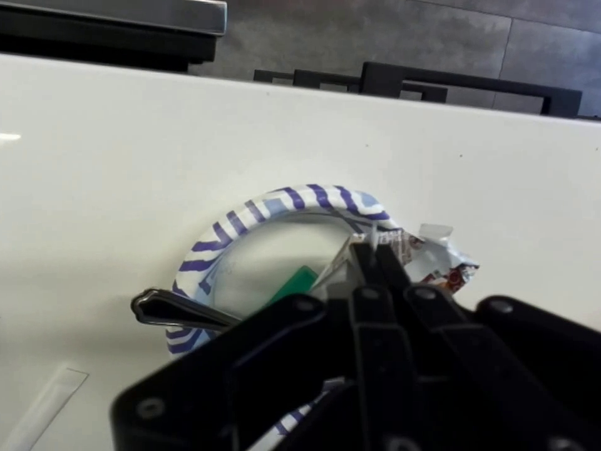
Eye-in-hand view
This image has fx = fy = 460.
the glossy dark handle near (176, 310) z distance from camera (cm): 21.5
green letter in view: no
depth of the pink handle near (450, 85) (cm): pink handle not visible
